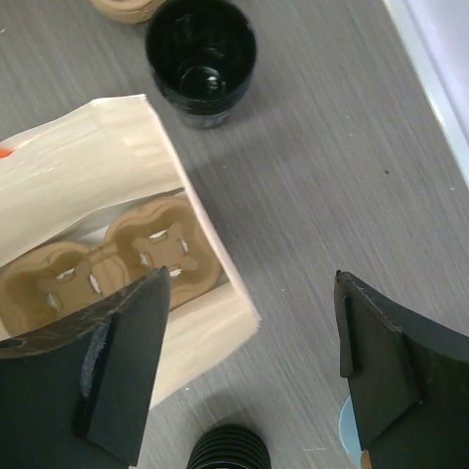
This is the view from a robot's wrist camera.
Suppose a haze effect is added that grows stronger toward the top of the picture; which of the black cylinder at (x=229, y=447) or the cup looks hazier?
The cup.
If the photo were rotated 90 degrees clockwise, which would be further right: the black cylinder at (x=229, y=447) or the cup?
The cup.
